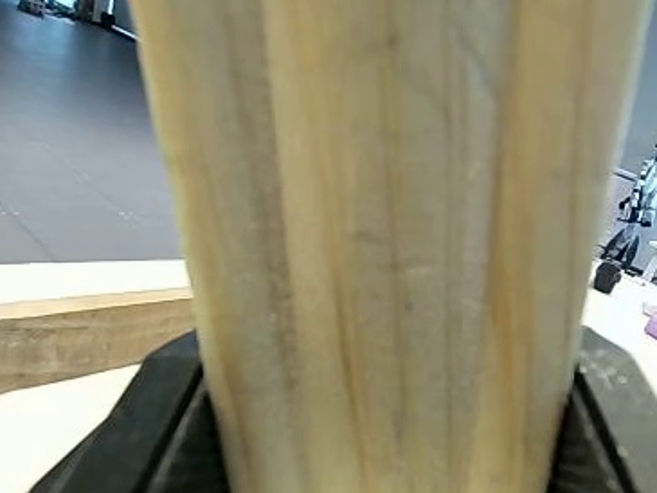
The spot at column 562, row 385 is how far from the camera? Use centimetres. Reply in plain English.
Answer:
Close to 6.1 cm.
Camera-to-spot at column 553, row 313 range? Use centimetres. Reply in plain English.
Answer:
Roughly 5.8 cm.
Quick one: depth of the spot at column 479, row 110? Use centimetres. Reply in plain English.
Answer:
5.4 cm or so.
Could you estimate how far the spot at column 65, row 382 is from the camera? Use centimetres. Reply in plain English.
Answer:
Roughly 37.9 cm.
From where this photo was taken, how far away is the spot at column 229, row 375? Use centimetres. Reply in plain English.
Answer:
Close to 6.5 cm.
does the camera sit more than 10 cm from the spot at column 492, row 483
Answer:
no
